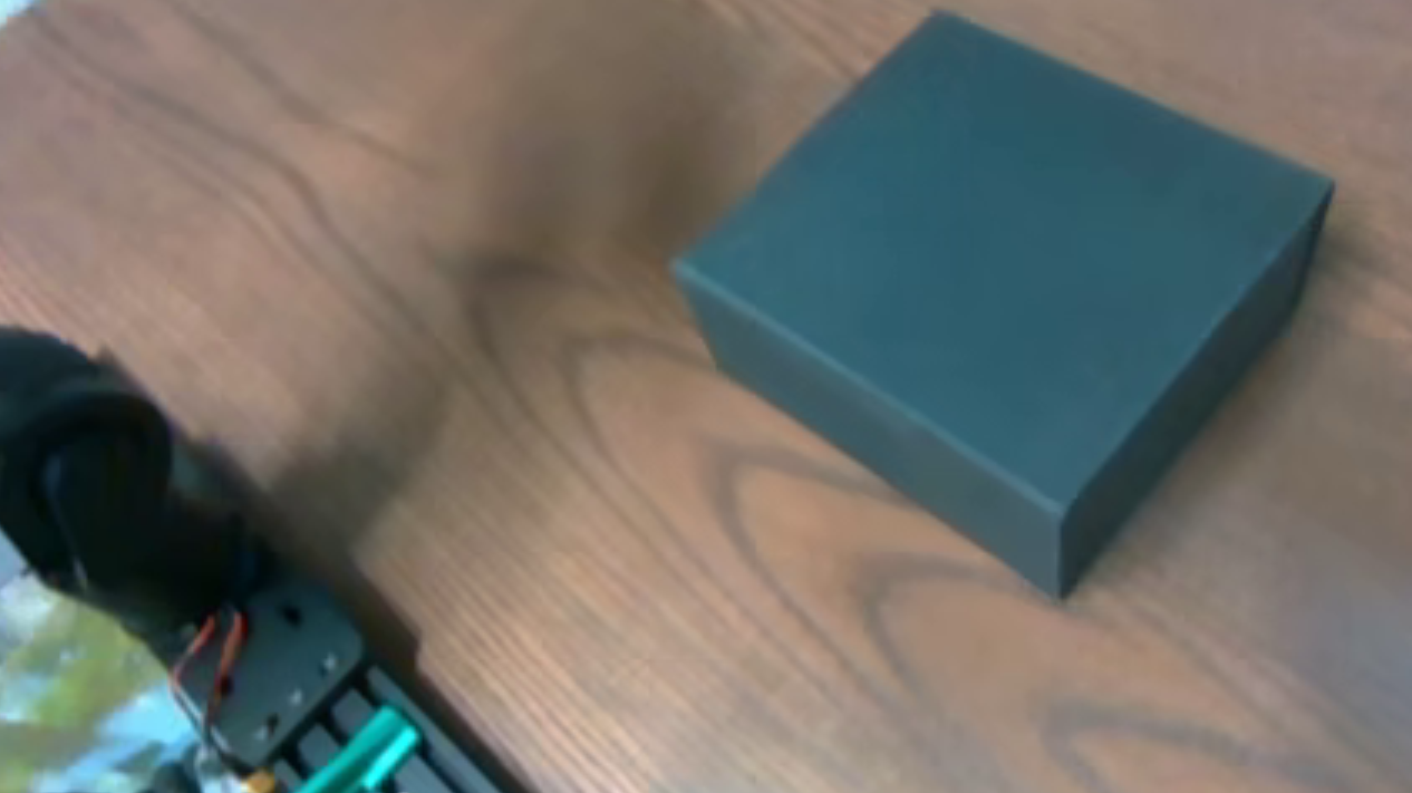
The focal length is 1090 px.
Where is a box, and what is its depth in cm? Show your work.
Position in the image: (992, 282)
Opposite edges: (864, 463), (1119, 91)
Span in the image = sqrt((1119 - 864)^2 + (463 - 91)^2) = 451 px
Physical span: about 19.1 cm
Depth = focal length * physical span / span in the image = 1090 * 19.1 / 451 = 46.2 cm
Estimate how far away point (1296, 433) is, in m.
0.468
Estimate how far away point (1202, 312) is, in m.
0.404
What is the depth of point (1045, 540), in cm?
40.4
